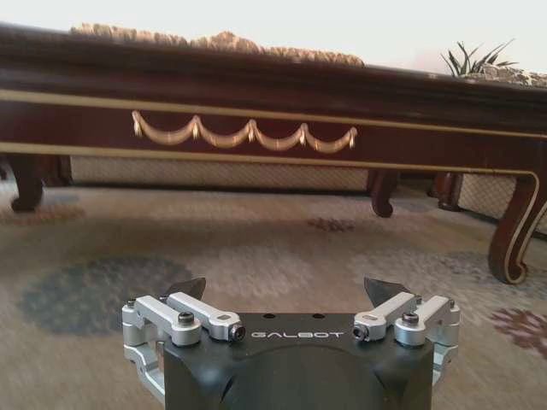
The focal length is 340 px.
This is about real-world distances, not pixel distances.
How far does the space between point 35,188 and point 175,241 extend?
70.8cm

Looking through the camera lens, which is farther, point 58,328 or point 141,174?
point 141,174

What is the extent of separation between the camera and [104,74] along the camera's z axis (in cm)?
59.8

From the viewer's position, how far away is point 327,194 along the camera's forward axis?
2.033m

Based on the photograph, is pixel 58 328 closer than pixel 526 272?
Yes

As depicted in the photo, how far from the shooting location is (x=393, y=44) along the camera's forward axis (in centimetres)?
277.3

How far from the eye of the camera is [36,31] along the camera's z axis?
1.793ft

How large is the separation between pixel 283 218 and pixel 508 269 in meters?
0.787

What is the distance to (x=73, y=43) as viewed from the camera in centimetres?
56.5

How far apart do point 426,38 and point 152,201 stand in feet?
8.796

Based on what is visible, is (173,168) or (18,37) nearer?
(18,37)

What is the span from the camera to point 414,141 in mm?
750

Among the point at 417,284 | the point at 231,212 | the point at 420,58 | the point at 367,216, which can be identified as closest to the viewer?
the point at 417,284

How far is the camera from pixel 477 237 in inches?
55.39

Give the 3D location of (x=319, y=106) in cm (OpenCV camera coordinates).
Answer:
(10.3, -20.9, 68.6)

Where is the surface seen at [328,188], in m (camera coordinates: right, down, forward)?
(0.355, -0.115, 1.993)

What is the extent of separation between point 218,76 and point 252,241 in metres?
0.585

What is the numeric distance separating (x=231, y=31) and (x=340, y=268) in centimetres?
224.9

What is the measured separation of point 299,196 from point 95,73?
1.406 meters

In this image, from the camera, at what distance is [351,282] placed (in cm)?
85.9

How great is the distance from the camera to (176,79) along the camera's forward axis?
2.042 feet

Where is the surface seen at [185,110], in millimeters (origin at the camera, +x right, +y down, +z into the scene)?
(-161, -187, 642)

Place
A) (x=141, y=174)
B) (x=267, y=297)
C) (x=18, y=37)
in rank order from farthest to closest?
1. (x=141, y=174)
2. (x=267, y=297)
3. (x=18, y=37)
